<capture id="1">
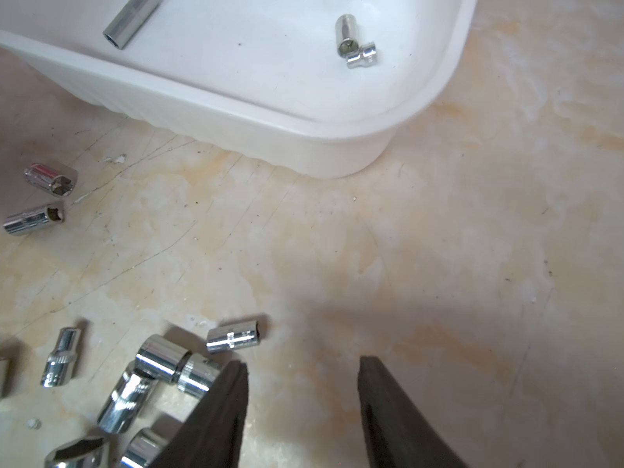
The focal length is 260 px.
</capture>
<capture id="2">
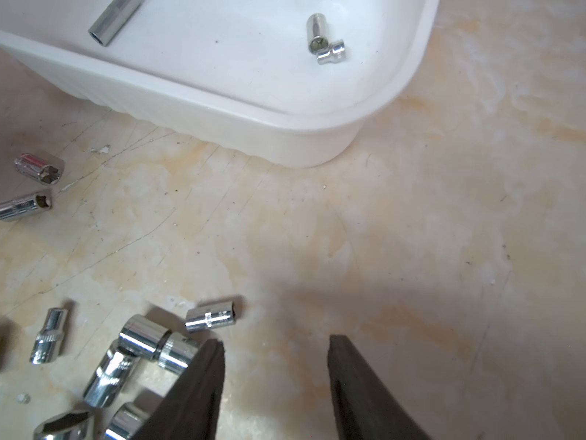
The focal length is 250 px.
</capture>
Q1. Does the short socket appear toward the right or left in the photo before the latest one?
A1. left

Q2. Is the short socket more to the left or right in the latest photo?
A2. left

